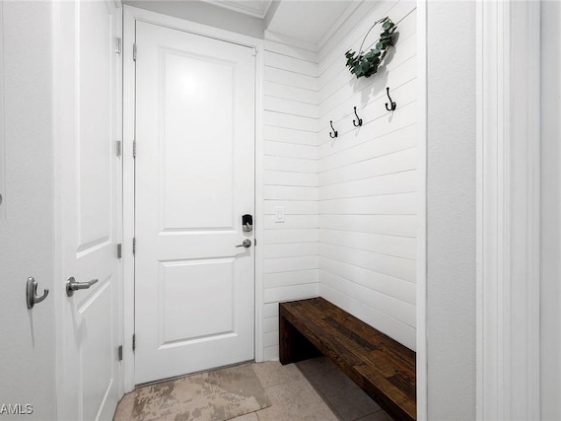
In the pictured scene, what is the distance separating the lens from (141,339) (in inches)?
68.2

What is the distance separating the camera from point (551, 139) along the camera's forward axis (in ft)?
2.11

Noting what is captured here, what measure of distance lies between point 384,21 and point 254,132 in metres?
1.06

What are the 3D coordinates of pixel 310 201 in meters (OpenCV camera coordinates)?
(0.25, -0.07, 2.22)

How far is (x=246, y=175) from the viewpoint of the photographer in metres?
1.99

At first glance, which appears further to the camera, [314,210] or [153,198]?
[314,210]

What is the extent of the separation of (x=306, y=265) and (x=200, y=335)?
950mm

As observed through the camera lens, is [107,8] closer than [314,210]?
Yes

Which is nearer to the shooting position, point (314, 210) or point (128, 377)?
point (128, 377)

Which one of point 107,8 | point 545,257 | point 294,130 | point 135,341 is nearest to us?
point 545,257

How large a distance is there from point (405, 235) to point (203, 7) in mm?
2065

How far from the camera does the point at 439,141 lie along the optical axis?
796 millimetres

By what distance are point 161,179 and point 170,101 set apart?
21.7 inches

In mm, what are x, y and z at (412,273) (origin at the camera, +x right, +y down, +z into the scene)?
(695, 333, 1379)

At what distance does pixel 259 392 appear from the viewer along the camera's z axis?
168 centimetres

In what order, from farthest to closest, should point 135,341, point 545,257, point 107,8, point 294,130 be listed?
point 294,130
point 135,341
point 107,8
point 545,257

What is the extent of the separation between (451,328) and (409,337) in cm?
72

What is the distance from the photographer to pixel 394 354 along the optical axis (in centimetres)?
133

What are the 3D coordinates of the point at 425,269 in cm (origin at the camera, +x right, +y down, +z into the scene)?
(46, 19, 84)

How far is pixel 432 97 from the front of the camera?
82cm

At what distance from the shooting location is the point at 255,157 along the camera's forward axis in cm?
202

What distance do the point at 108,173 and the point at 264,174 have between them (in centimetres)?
102

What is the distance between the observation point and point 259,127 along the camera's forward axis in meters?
2.02
